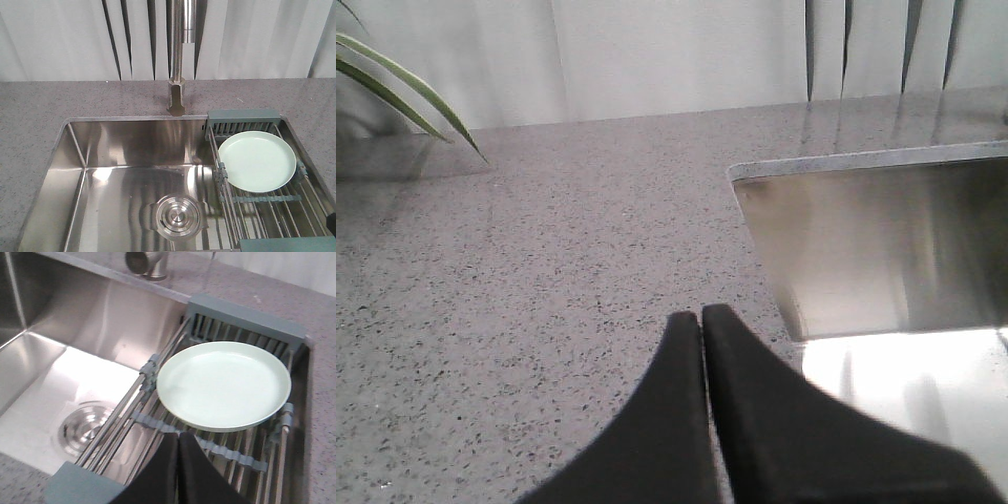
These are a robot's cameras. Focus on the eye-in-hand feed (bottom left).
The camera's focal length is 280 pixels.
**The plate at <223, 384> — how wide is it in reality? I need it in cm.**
about 17.6 centimeters

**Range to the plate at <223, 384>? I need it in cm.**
about 40.4 centimeters

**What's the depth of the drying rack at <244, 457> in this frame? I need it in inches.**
about 14.2 inches

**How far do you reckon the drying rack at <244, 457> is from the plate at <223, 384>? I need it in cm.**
about 10.3 centimeters

